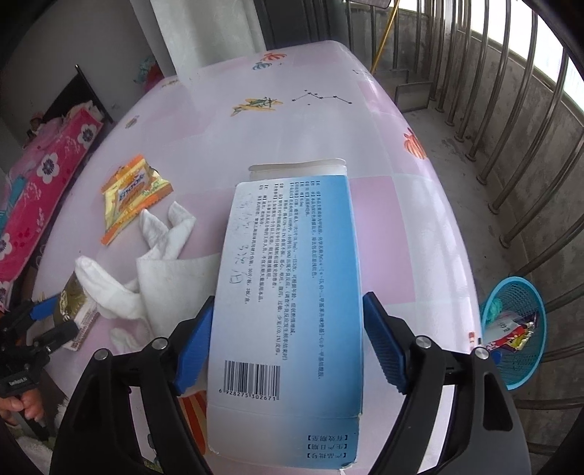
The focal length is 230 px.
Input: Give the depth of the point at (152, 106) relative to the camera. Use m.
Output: 0.376m.
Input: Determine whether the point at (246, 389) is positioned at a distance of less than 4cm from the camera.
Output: No.
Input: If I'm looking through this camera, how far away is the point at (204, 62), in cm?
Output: 61.2cm.
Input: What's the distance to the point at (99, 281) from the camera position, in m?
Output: 0.116m.
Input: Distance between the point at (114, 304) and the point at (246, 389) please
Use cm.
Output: 11.8cm.
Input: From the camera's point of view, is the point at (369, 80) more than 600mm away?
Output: No.
